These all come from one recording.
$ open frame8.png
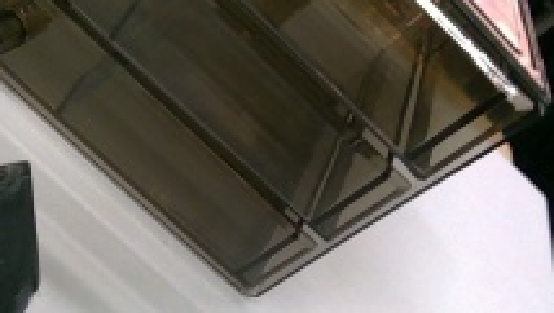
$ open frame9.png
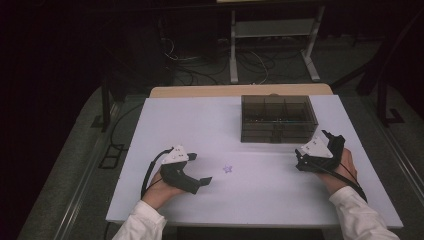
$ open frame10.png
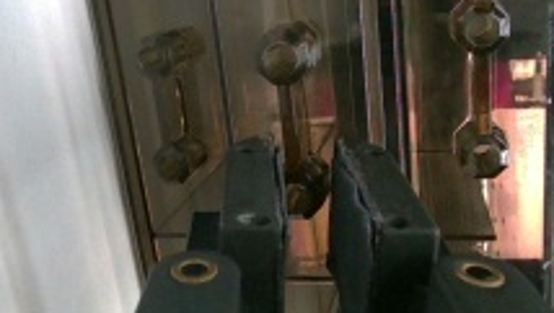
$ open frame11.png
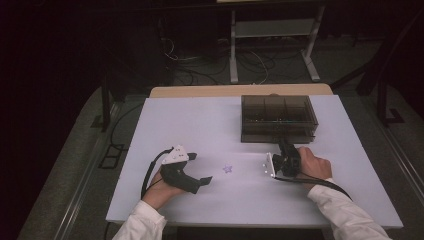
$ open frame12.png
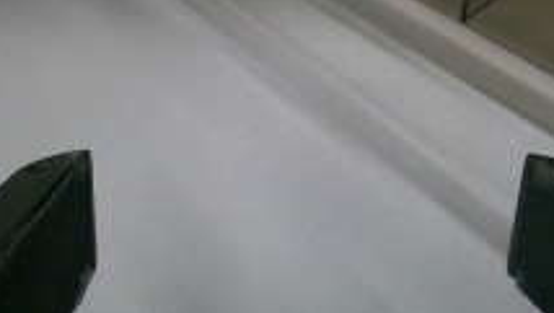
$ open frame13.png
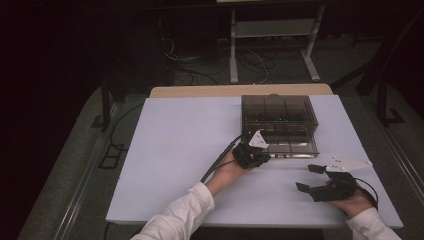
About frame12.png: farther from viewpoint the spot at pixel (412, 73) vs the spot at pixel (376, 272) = spot at pixel (412, 73)
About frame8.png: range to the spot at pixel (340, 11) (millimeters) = 123
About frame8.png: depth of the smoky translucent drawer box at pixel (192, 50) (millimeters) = 138
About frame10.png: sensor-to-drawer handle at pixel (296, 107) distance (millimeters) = 107
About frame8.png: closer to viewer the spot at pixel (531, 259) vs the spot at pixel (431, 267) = spot at pixel (431, 267)
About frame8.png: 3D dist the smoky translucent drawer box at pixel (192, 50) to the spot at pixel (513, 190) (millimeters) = 279
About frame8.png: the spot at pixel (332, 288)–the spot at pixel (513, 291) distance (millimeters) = 129
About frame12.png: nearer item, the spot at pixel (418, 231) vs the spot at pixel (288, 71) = spot at pixel (418, 231)
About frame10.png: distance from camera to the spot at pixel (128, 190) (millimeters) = 133
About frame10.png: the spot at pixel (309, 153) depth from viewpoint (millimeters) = 109
